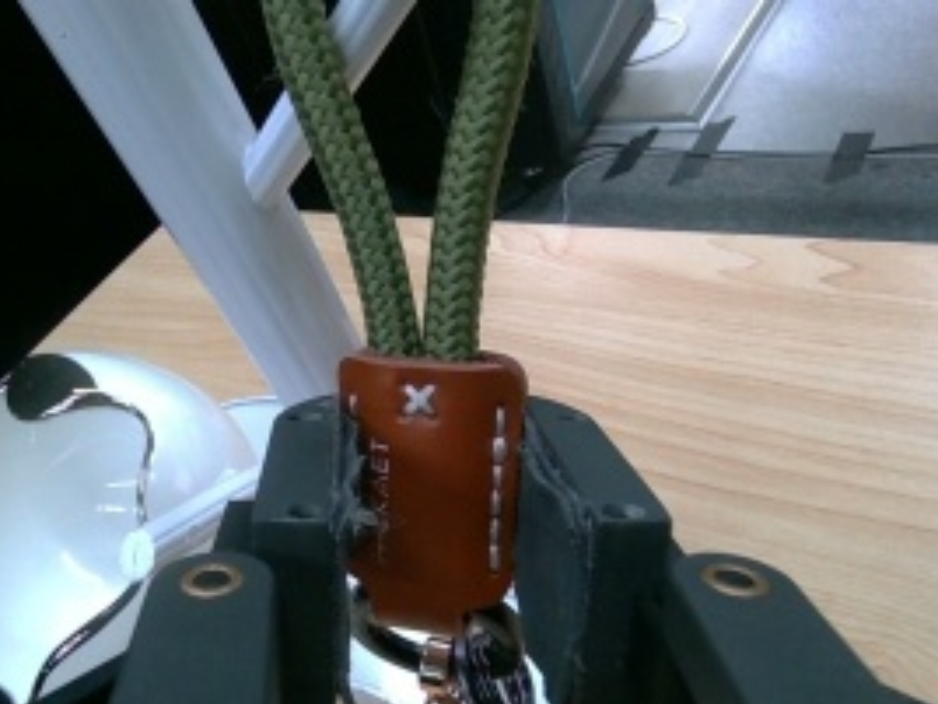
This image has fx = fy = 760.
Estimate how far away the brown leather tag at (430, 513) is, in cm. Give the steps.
Actual size ≈ 3.3 cm
Edges: (427, 632), (434, 362)
Size in pixels = sqrt((434 - 427)^2 + (632 - 362)^2) = 270 px
Distance = focal length * actual size / size in pixels = 760 * 3.3 / 270 = 9.3 cm
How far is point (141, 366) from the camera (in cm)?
25.8
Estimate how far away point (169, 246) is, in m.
0.55
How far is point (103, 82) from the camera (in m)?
0.10
